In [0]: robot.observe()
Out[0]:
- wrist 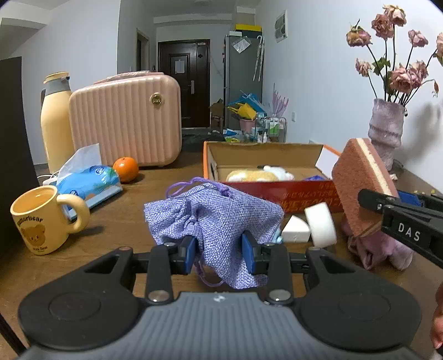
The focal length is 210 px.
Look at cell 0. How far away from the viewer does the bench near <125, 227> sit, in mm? Approx. 307 mm.
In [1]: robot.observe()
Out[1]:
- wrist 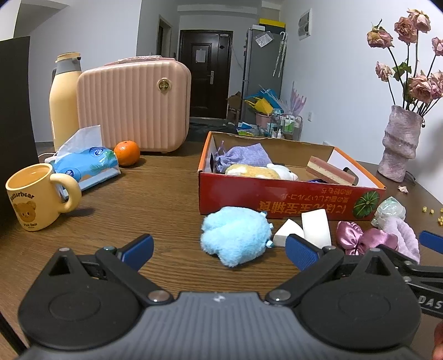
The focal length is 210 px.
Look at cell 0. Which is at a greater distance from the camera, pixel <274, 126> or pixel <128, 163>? Pixel <274, 126>.
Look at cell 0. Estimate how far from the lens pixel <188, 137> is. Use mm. Approx. 1353 mm.
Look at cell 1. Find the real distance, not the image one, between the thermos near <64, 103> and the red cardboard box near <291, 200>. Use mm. Approx. 630 mm.
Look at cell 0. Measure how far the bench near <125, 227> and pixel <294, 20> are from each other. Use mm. Approx. 2212 mm.
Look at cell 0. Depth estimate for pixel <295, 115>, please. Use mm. Approx. 1808 mm.
